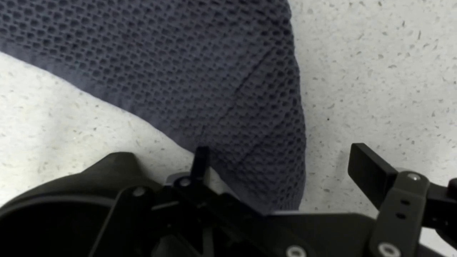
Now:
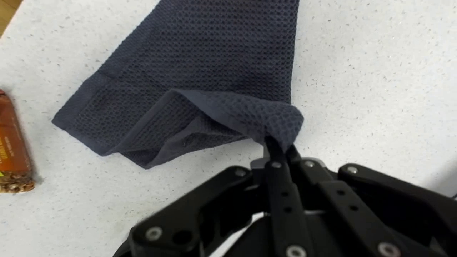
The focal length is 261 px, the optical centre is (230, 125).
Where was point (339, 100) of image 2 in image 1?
out of view
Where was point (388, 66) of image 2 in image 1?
out of view
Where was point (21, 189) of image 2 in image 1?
out of view
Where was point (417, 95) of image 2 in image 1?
out of view
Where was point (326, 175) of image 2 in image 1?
on the gripper
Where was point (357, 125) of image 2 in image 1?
out of view
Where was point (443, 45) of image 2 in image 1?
out of view
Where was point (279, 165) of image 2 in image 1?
on the gripper
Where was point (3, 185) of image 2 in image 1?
out of view
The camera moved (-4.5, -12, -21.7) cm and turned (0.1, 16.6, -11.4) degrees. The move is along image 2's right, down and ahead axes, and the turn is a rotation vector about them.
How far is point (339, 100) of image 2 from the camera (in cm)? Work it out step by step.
In image 1: out of view, so can't triangulate
Depth by eye ≈ 32.7 cm
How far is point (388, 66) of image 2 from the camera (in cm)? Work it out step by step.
In image 1: out of view, so can't triangulate
Depth by eye ≈ 31.5 cm
